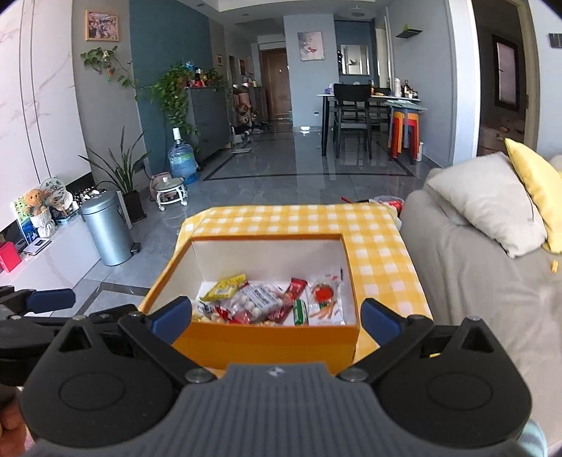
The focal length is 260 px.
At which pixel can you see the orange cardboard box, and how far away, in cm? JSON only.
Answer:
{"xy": [266, 343], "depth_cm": 31.0}

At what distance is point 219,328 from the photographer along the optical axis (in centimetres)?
30.4

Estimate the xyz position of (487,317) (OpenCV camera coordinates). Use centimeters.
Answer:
(44.7, 17.0, 41.1)

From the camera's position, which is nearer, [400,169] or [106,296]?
[106,296]

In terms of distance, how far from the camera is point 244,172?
103.84 inches

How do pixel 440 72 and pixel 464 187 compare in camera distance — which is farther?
pixel 440 72

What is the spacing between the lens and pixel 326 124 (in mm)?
3120

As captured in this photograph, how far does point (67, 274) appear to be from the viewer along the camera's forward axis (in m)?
1.141

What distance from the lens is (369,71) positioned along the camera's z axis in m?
4.110

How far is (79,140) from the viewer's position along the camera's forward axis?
4.544 ft

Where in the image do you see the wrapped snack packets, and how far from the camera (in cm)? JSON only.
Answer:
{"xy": [270, 302], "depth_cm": 43.2}

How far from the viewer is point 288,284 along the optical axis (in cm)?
52.1

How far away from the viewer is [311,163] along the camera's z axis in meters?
2.709

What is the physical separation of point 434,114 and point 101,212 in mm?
2943

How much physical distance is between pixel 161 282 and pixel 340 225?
0.490 metres

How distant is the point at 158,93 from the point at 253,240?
8.003ft

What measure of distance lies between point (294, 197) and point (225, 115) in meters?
2.249

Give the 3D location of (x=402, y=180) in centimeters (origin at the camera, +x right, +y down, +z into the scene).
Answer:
(112.5, -51.1, 214.5)

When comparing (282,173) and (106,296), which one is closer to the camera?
(106,296)

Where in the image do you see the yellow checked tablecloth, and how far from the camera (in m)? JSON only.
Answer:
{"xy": [379, 246], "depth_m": 0.607}
